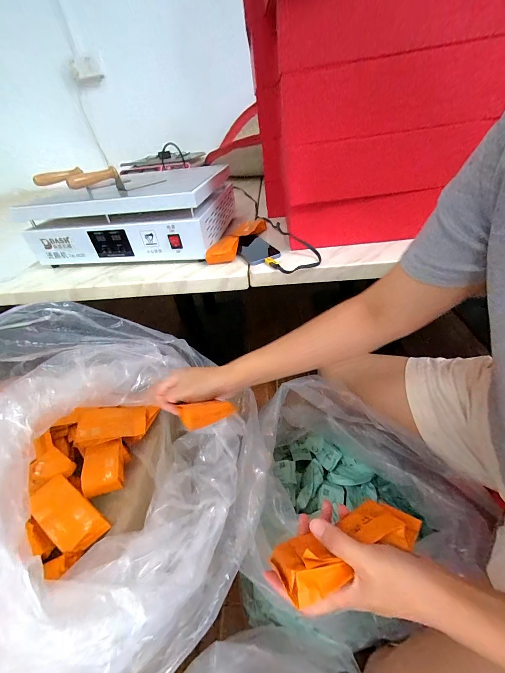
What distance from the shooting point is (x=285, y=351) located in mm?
369

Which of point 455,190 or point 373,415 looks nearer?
point 455,190

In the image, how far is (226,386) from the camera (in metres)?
0.360

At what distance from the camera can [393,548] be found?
235 mm

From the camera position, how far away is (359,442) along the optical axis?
0.594m

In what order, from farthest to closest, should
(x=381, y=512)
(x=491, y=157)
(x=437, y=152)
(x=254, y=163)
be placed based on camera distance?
(x=254, y=163), (x=437, y=152), (x=381, y=512), (x=491, y=157)

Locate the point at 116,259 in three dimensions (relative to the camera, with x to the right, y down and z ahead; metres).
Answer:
(-0.307, -0.174, 0.612)

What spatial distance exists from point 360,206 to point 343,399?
15.30 inches

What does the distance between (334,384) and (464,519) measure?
0.319m

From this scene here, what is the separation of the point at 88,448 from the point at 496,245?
58.1 centimetres

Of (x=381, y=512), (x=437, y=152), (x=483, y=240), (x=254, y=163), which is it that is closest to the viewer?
(x=483, y=240)

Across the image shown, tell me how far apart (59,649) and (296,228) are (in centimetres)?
62.7

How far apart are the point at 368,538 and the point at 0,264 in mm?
1801

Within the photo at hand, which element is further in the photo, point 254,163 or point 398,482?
point 254,163

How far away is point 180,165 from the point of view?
4.177 ft

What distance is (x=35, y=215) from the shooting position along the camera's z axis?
22.50 inches

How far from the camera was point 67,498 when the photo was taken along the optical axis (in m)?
0.408

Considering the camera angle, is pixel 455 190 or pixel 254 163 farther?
pixel 254 163

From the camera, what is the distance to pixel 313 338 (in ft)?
1.196

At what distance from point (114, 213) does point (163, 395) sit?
0.407 m

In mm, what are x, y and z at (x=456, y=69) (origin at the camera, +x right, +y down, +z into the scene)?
(304, -397, 403)

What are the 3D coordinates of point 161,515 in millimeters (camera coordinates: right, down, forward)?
(-121, 237, 358)

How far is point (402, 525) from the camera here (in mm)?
251
